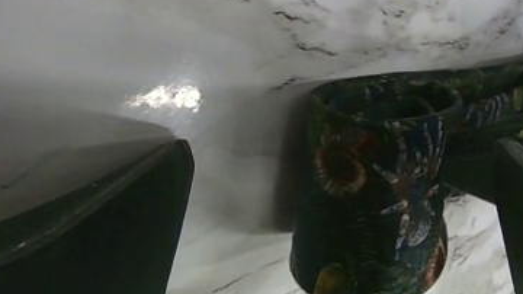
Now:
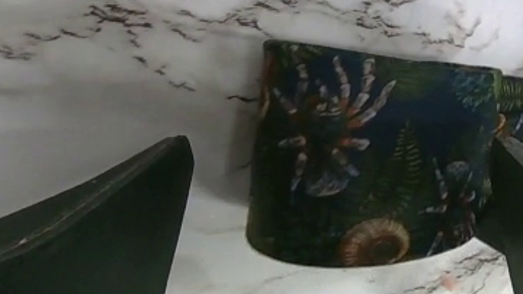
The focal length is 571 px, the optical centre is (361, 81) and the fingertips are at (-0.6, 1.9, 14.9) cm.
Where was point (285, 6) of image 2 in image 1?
out of view
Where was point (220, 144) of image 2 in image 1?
[261, 62]
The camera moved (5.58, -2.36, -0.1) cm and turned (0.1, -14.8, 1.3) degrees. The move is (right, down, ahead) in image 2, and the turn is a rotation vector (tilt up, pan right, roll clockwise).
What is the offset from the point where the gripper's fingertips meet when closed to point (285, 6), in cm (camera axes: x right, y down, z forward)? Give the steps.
In image 1: out of view, so can't triangulate
Depth ≈ 16.6 cm
Right of the camera = (x − centre x) × depth ÷ focal length = (285 − 361) × 16.6 ÷ 571 = -2.2 cm
Down from the camera = (y − centre y) × depth ÷ focal length = (6 − 81) × 16.6 ÷ 571 = -2.2 cm
Offset = (right, down, depth) − fingertips = (-2.2, -2.2, 16.6) − (-0.6, 1.9, 14.9) = (-1.6, -4.1, 1.7) cm
Between the fingers? no
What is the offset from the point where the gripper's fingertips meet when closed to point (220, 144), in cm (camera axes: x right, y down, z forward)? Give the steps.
In image 1: (261, 62)
Lens distortion: small
Corrected for the turn = (261, 62) rotated by (-0.1, 14.8, -1.3) degrees = (409, 64)
Disparity in x = 409 − 220 = 189 px
Pixels from centre = 409 − 361 = 48 px
Depth = (focal length × move right − pixels from centre × move ahead) ÷ disparity = (571 × 5.58 − 48 × (-0.1)) ÷ 189 = (3186.18 − (-4.8)) ÷ 189 = 3190.98 ÷ 189 = 16.9 cm
Right of the camera = (x − centre x) × depth ÷ focal length = (220 − 361) × 16.9 ÷ 571 = -4.2 cm
Down from the camera = (y − centre y) × depth ÷ focal length = (144 − 81) × 16.9 ÷ 571 = 1.9 cm
Offset = (right, down, depth) − fingertips = (-4.2, 1.9, 16.9) − (-0.6, 1.9, 14.9) = (-3.6, 0.0, 2.0) cm
Between the fingers? maybe
